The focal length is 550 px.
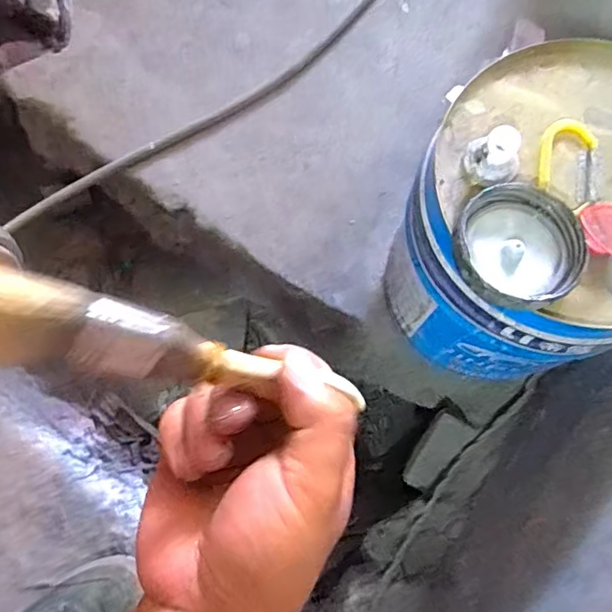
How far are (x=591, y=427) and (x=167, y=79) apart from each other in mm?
791

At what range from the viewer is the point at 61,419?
33.52 inches

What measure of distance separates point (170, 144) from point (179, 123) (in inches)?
1.59

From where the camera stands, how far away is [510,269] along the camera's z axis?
43.1 cm

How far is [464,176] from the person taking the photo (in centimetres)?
46.7

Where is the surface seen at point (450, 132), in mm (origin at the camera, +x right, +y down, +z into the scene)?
(127, -153, 481)

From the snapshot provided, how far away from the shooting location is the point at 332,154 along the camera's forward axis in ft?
2.83

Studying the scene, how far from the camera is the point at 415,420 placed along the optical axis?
3.327ft

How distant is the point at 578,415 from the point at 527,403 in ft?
0.43

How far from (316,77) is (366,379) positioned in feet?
1.66

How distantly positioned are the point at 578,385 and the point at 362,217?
1.242 feet

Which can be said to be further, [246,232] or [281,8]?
[281,8]

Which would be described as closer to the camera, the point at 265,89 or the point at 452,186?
the point at 452,186

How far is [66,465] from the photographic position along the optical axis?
2.471 ft

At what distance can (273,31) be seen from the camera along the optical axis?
0.92 m

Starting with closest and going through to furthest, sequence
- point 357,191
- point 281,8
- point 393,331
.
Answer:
point 393,331, point 357,191, point 281,8

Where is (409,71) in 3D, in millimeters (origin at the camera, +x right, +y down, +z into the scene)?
(170, -385, 900)

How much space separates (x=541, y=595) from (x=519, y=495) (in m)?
0.16

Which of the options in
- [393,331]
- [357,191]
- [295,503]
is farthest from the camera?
[357,191]

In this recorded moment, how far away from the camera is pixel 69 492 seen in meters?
0.73

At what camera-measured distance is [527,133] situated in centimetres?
48.1

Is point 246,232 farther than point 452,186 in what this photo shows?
Yes

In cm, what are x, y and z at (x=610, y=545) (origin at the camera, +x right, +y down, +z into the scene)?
(23.5, 18.5, 42.2)
